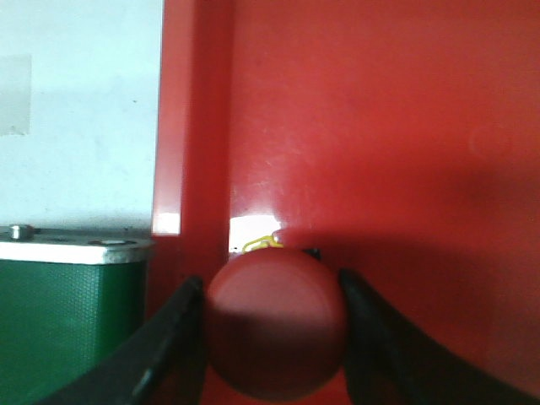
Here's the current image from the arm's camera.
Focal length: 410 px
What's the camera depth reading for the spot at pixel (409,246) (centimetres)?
18.1 centimeters

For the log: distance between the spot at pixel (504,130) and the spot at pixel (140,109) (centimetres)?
16.5 centimeters

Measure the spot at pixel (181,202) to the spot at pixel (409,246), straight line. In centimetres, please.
9.9 centimeters

